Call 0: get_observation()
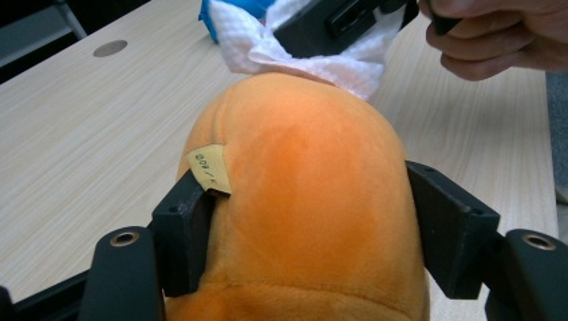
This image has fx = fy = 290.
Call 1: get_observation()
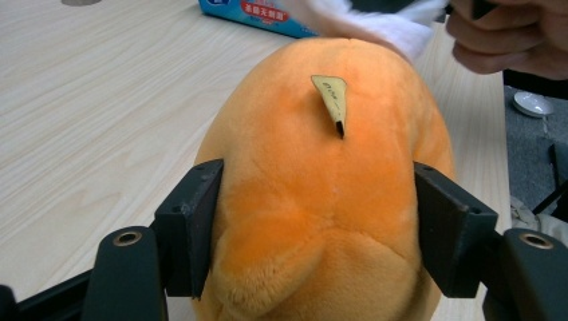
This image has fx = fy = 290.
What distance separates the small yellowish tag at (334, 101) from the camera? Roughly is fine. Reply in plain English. The small yellowish tag at (334, 101) sits about 8 cm away.
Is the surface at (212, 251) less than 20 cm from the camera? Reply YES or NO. YES.
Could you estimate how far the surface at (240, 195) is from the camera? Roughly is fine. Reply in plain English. 8 cm, roughly.
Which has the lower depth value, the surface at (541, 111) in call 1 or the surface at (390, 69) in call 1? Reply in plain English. Looks like the surface at (390, 69) in call 1.
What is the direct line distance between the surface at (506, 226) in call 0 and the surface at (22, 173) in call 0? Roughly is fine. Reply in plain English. It comes to 38 cm.
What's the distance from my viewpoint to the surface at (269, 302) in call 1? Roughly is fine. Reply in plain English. I'd say 6 cm.
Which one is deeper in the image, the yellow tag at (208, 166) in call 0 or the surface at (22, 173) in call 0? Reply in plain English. It would be the surface at (22, 173) in call 0.
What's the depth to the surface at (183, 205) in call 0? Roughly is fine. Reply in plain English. Close to 7 cm.
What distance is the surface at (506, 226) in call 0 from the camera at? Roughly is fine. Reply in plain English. Around 17 cm.
